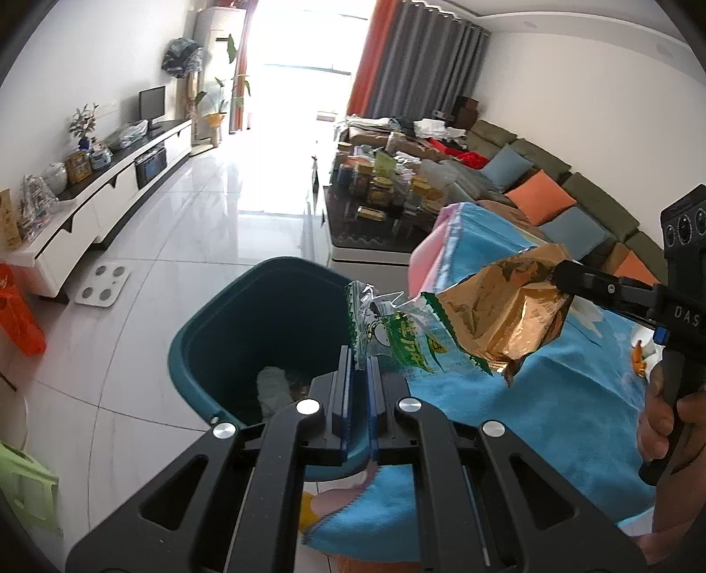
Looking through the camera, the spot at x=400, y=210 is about 1007 millimeters away.
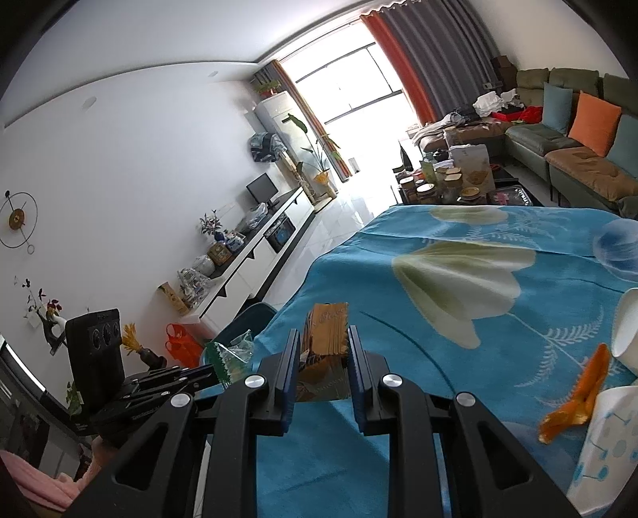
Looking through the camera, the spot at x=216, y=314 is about 1565 millimeters away.
